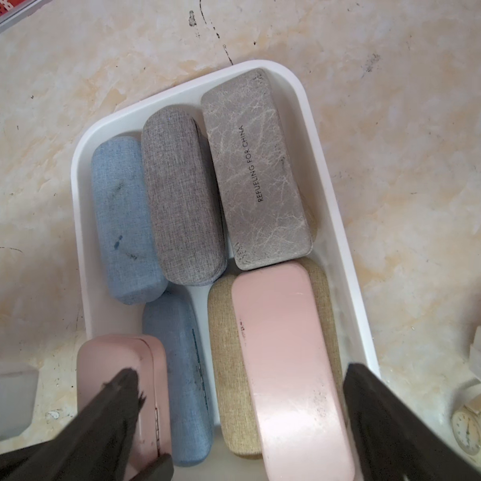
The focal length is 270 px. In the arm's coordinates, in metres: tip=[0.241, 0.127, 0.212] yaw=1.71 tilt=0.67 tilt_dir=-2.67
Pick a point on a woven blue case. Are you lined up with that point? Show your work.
Woven blue case: pixel (123, 217)
Spot straight below the gripper: (280, 330)
Error right in the picture ≈ -0.158 m
Error up in the picture ≈ 0.098 m
Picture right, in the arm's axes = (cos(yaw), sin(yaw)) = (cos(1.71), sin(1.71)) = (-0.139, 0.990)
Picture up, in the arm's axes = (-sin(yaw), cos(yaw)) = (-0.990, -0.139)
Move = error right × picture right + error up × picture up = -0.158 × (-0.139, 0.990) + 0.098 × (-0.990, -0.139) = (-0.075, -0.170) m
Target = tip + move = (0.241, 0.127) + (-0.075, -0.170) = (0.166, -0.043) m
Length of the move = √((-0.075)² + (-0.170)²) = 0.186 m
Lined up (within 0.02 m)? 0.186 ≥ 0.02, so no
